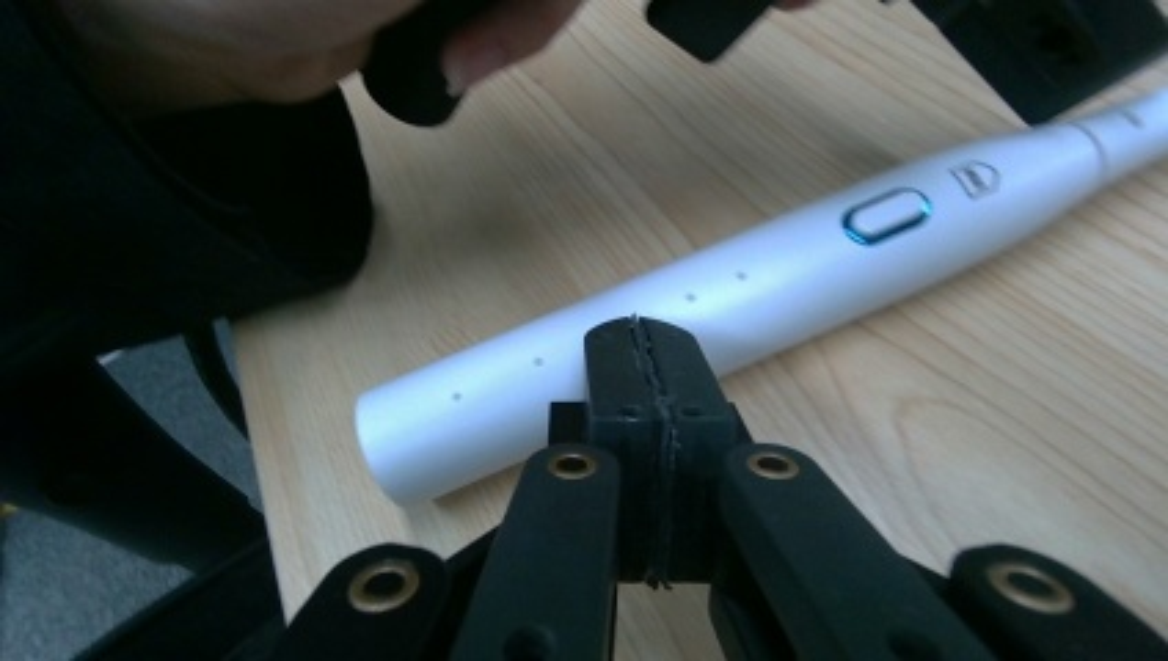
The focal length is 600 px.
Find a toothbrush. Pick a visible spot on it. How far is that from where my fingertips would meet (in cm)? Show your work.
Where the fingertips would meet: pixel (630, 365), depth ≈ 11.2 cm
Toothbrush: pixel (849, 254), depth ≈ 11.7 cm
Forward = object depth - fingertip depth = 11.7 - 11.2 = 0.5 cm
Right of the fingertips ≈ 4.4 cm
Down from the fingertips ≈ -2.1 cm
Distance = √(forward² + right² + down²) = √(0.5² + 4.4² + (-2.1)²) = 4.9 cm
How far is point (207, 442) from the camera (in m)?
0.900
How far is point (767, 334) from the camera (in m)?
0.120
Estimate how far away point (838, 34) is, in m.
0.171
